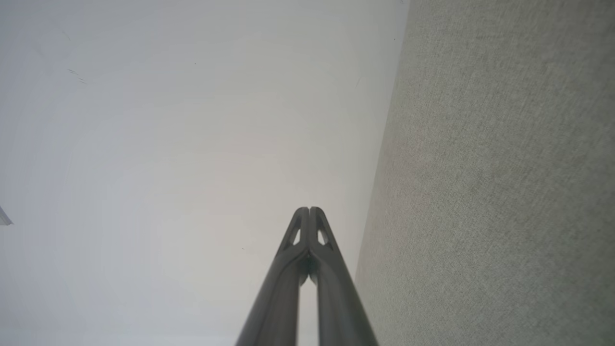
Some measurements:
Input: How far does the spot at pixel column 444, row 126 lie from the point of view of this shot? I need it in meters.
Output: Approx. 0.179m
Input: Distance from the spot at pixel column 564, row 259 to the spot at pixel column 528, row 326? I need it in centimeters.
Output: Approx. 4.4cm
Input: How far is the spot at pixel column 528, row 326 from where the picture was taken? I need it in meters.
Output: Approx. 0.122m
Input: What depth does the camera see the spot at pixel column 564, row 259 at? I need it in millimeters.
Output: Approx. 106mm
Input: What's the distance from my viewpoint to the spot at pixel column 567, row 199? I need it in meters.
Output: Approx. 0.105m
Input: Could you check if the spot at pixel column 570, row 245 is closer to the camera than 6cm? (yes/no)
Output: No
